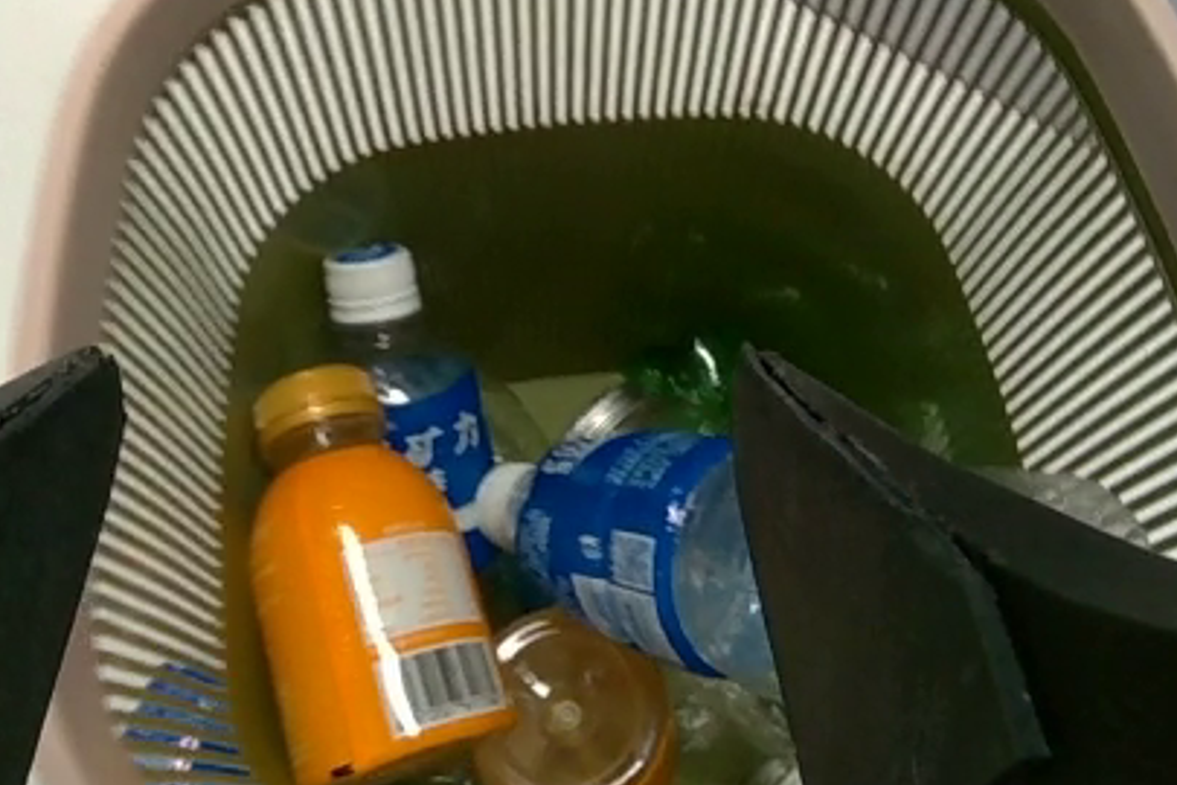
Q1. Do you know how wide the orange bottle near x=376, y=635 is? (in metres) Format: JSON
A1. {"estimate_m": 0.059}

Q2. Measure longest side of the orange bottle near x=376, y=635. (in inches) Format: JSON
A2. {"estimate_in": 4.8}

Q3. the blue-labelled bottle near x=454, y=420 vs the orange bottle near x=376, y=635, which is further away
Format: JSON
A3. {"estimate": "blue-labelled bottle"}

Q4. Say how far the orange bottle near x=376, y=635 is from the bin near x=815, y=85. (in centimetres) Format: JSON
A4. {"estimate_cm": 20.4}

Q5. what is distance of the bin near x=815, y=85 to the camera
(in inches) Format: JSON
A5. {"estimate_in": 13.5}

